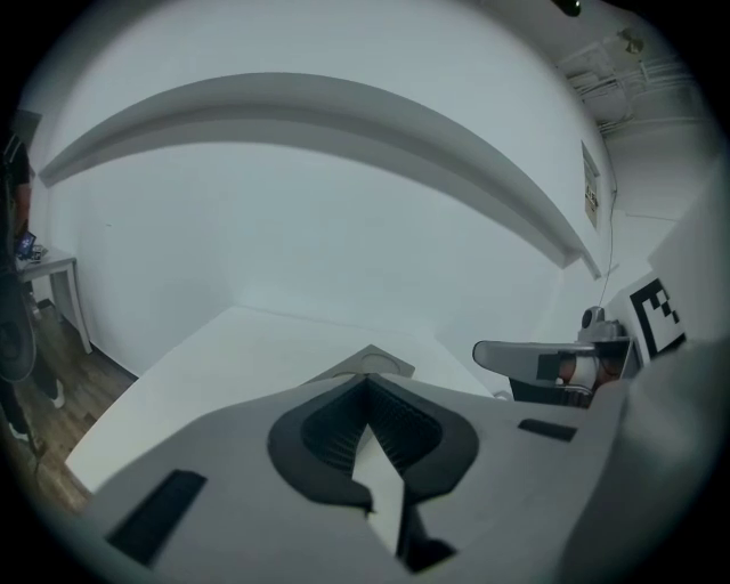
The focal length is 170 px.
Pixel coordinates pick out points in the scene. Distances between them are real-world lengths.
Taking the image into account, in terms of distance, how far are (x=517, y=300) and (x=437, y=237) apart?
0.632m

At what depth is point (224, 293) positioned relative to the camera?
20.05 inches

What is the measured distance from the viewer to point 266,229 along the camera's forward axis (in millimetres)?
492

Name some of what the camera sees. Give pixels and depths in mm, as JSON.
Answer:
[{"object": "box", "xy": [378, 363], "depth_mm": 351}]

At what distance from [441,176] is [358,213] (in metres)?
0.356

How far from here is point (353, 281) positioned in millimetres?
583

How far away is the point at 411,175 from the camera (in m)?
0.526

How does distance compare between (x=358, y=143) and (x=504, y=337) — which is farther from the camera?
(x=504, y=337)

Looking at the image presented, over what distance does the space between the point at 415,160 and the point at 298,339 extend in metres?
0.710

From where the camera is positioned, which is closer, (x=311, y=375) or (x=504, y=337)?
(x=311, y=375)

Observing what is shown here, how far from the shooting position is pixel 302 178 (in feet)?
1.555

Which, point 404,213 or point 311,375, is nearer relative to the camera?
point 311,375

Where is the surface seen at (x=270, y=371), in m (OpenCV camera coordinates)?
(-0.200, 0.168, 0.317)

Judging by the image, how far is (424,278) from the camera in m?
0.628

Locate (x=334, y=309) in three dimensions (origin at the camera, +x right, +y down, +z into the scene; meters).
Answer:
(-0.110, 0.063, 0.595)

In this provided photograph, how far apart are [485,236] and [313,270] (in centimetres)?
70.9

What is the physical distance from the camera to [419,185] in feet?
1.769

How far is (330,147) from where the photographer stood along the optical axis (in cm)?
46.2
